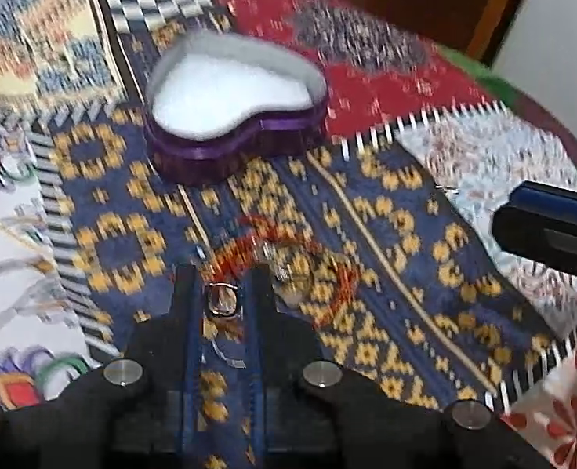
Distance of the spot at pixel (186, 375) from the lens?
About 8.2 cm from the camera.
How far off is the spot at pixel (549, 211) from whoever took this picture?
Roughly 14.4 cm from the viewpoint.
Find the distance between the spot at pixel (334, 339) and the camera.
It's 19.3 cm away.
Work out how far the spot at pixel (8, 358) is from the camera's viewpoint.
13.8 cm.
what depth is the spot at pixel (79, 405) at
6.9 cm.
